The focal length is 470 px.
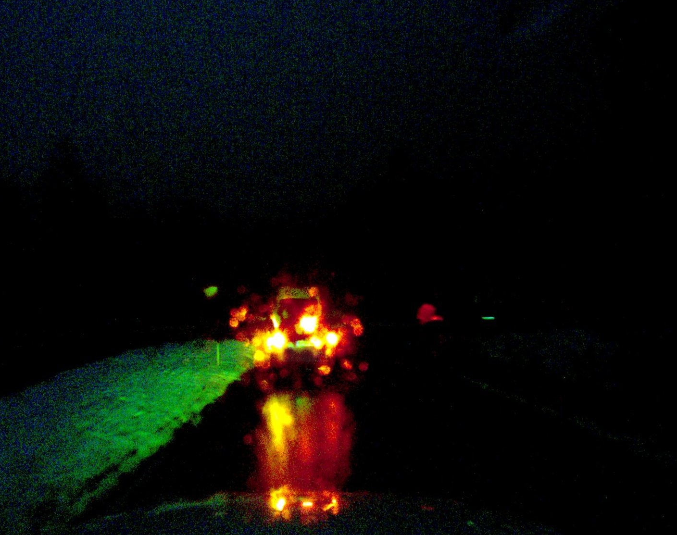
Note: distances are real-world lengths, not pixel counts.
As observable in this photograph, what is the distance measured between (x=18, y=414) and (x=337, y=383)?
633 centimetres

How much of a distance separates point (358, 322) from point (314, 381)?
120 ft

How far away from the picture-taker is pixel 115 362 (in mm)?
12315

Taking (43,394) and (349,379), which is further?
(349,379)

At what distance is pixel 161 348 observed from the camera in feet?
54.4

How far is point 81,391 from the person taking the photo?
7.55 meters

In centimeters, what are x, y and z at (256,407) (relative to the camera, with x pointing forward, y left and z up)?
(741, 135, -226)

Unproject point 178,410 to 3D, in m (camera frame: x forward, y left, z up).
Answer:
(6.57, 2.36, -2.08)

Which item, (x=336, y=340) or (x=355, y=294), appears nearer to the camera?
(x=336, y=340)

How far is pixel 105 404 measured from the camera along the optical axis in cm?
645

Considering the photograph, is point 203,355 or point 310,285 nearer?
point 203,355

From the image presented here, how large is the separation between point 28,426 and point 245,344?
552 inches

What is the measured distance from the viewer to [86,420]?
5524 millimetres

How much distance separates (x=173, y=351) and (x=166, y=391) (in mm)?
7700

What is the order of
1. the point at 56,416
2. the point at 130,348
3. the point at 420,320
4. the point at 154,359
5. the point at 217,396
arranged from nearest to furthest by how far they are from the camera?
the point at 56,416 → the point at 217,396 → the point at 154,359 → the point at 130,348 → the point at 420,320

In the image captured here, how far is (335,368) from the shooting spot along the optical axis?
11.2 metres

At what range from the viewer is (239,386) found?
389 inches

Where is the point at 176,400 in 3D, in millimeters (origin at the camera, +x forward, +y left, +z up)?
(7198, 2622, -2102)

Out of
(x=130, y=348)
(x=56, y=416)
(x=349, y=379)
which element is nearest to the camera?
(x=56, y=416)

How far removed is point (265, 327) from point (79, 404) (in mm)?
4914

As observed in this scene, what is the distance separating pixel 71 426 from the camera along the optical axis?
5.21 metres

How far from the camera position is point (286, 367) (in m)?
10.9

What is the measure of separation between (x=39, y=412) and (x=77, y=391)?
5.60 ft
